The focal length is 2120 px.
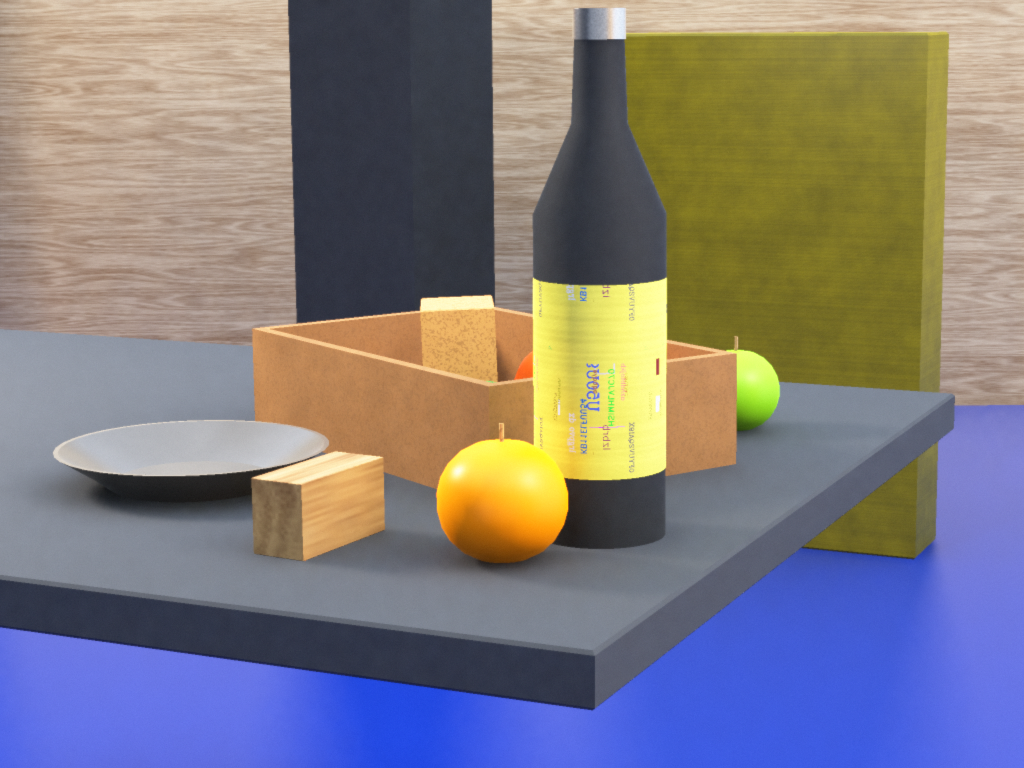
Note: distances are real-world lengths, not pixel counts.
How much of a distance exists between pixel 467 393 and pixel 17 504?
28.9 cm

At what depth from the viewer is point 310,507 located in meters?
1.18

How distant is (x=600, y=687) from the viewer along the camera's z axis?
1.02 m

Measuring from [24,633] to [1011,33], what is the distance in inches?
107.76

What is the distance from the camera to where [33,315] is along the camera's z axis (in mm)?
4892

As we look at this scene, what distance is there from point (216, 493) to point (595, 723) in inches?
61.42

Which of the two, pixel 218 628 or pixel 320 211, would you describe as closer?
pixel 218 628

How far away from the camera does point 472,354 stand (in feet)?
4.66

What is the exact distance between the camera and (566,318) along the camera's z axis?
1.18 meters

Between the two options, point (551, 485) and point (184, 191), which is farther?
point (184, 191)

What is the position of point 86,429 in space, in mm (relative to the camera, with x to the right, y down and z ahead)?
(-312, 33, 1552)

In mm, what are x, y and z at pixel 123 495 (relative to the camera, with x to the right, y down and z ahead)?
(-245, 70, 1334)

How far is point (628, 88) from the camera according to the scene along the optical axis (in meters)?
3.68

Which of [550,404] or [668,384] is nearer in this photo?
[550,404]

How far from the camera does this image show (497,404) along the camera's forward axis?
1.29 m

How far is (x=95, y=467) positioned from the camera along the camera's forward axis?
4.506ft

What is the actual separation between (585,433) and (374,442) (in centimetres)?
25.7
